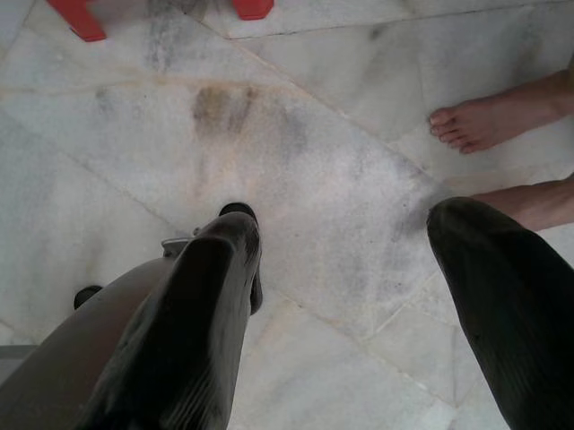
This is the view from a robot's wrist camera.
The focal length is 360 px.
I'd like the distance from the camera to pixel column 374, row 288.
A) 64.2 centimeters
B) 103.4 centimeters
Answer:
A)
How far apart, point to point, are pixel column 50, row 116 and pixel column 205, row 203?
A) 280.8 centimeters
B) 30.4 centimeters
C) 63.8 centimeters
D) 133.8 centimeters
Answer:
B)
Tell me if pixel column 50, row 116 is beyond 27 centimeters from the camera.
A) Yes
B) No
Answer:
A)
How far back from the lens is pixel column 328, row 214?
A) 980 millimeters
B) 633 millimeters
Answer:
B)
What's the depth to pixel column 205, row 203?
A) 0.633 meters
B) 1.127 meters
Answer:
A)
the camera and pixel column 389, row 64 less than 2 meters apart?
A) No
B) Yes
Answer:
B)
